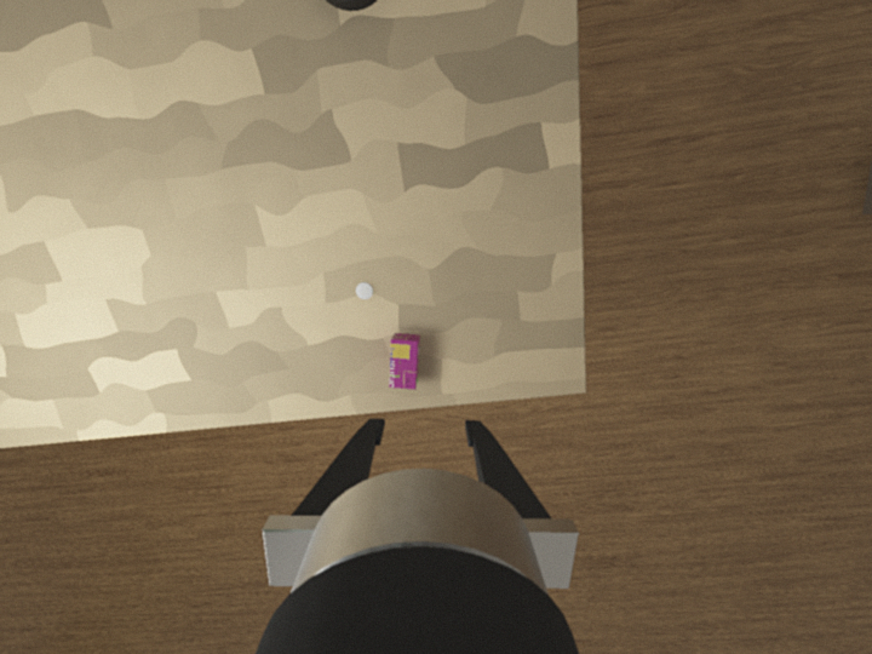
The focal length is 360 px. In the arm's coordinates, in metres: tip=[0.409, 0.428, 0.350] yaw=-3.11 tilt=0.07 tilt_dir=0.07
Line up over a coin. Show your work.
Coin: pixel (365, 291)
Where the gripper would land: (443, 302)
Error right in the picture ~ -0.098 m
Error up in the picture ~ 0.011 m
Picture right, in the arm's axes = (cos(yaw), sin(yaw)) = (cos(-3.11), sin(-3.11)) = (-1.000, -0.032)
Picture up, in the arm's axes = (-sin(yaw), cos(yaw)) = (0.032, -1.000)
Move = error right * picture right + error up * picture up = -0.098 * (-1.000, -0.032) + 0.011 * (0.032, -1.000) = (0.098, -0.008) m
Goal = tip + move = (0.409, 0.428) + (0.098, -0.008) = (0.507, 0.420) m
Distance to move = sqrt(0.098**2 + (-0.008)**2) = 0.098 m
Lined up already (within 0.02 m)? 0.098 >= 0.02, so no
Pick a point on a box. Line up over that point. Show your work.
Box: pixel (405, 361)
Where the gripper would land: (443, 302)
Error right in the picture ~ -0.044 m
Error up in the picture ~ -0.070 m
Picture right, in the arm's axes = (cos(yaw), sin(yaw)) = (cos(-3.11), sin(-3.11)) = (-1.000, -0.032)
Picture up, in the arm's axes = (-sin(yaw), cos(yaw)) = (0.032, -1.000)
Move = error right * picture right + error up * picture up = -0.044 * (-1.000, -0.032) + (-0.070) * (0.032, -1.000) = (0.042, 0.071) m
Goal = tip + move = (0.409, 0.428) + (0.042, 0.071) = (0.451, 0.499) m
Distance to move = sqrt(0.042**2 + 0.071**2) = 0.082 m
Lined up already (within 0.02 m)? 0.082 >= 0.02, so no
